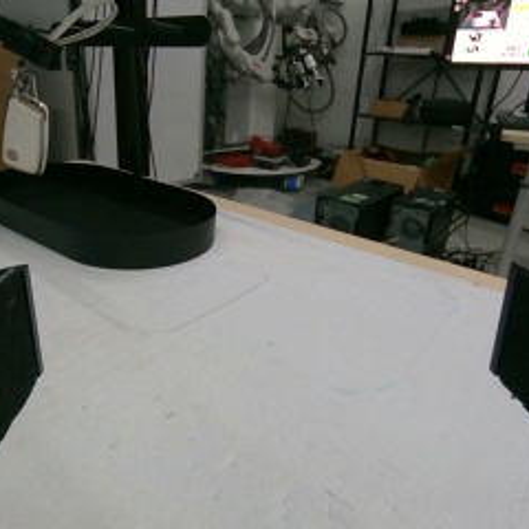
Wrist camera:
Q: Which way should the fob slide to get farther from the centre of the photo, left or right?
A: Left.
Q: Which way should the wrist camera pan, right or left, to bring the fob to the middle of the image?
A: Left.
